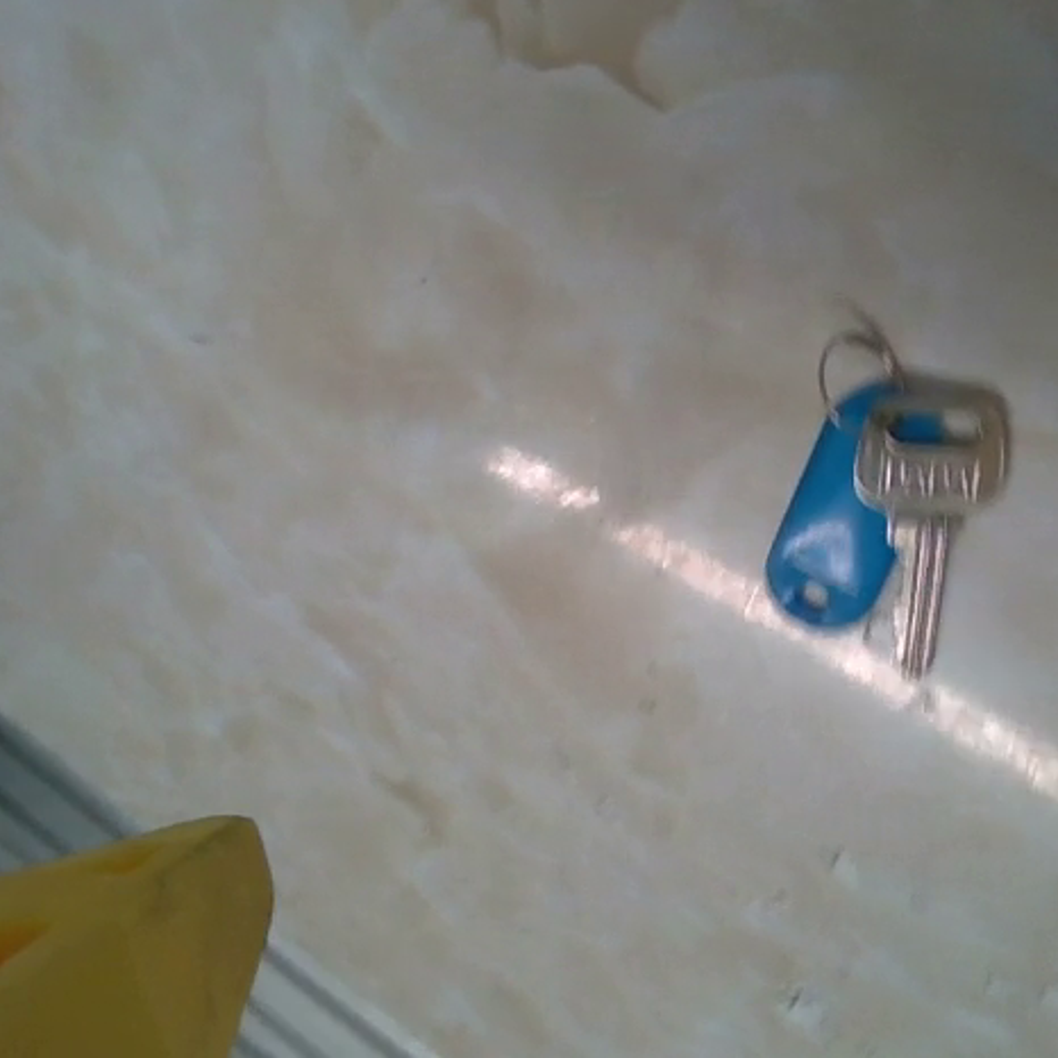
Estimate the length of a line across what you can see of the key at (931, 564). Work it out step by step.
True span: about 5.2 cm
Edge pixels: (931, 382), (931, 664)
Apparent span = 664 - 382 = 282 px
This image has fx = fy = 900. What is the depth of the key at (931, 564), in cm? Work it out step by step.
Depth = focal length * true span / apparent span = 900 * 5.2 / 282 = 16.6 cm
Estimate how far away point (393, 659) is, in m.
0.225
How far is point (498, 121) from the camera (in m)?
0.172
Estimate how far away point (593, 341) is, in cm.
17.7
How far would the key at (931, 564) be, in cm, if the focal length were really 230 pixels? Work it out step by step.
Depth = focal length * true span / apparent span = 230 * 5.2 / 282 = 4.2 cm
